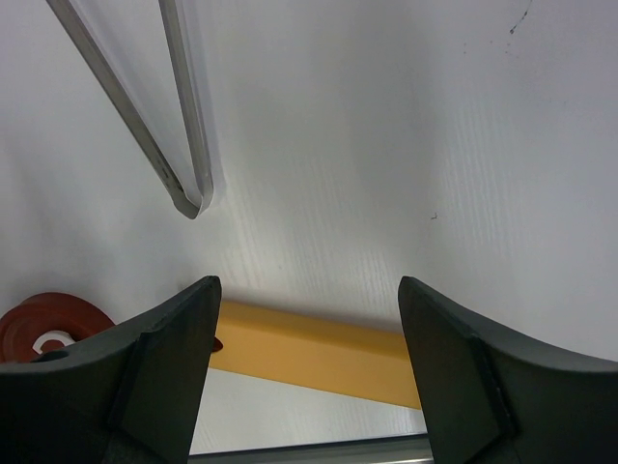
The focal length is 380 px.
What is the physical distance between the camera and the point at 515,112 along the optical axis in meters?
0.24

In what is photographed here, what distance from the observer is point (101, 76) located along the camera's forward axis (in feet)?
0.85

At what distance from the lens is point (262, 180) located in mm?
268

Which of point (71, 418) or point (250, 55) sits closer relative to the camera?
point (71, 418)

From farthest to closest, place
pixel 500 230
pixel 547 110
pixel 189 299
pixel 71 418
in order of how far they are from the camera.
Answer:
1. pixel 500 230
2. pixel 547 110
3. pixel 189 299
4. pixel 71 418

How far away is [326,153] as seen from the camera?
0.843 feet

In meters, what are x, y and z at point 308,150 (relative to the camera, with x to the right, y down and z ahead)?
(-0.003, -0.058, 0.258)

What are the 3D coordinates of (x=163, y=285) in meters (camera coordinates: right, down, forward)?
(-0.120, 0.040, 0.304)

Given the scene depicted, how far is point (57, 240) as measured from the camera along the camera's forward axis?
302mm

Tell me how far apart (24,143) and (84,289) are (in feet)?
0.40

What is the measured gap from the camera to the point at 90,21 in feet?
0.81

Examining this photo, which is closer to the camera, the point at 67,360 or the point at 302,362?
the point at 67,360

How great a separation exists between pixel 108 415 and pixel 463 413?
7.6cm

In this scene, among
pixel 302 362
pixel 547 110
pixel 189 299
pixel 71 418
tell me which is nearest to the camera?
pixel 71 418

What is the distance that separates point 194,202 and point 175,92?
0.252 ft

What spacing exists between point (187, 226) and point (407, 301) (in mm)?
198

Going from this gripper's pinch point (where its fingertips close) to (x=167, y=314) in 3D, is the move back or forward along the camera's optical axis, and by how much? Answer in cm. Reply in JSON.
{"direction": "back", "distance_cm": 4.6}

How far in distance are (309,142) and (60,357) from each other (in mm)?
208

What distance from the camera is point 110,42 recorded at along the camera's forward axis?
25.0 centimetres

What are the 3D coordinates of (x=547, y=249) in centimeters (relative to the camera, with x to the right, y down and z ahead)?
(16.2, 1.0, 26.0)

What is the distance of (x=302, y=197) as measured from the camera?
26.8 cm

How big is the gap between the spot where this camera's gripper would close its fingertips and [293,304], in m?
0.15

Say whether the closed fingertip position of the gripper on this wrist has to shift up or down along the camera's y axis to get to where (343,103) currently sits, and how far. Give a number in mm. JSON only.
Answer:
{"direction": "up", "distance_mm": 105}

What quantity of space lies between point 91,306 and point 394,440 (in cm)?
28.3

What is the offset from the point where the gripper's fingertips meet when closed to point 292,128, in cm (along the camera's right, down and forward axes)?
(-1.2, -9.2, 10.5)

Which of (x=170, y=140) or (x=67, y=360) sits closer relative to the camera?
(x=67, y=360)

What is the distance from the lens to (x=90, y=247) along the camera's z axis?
301mm
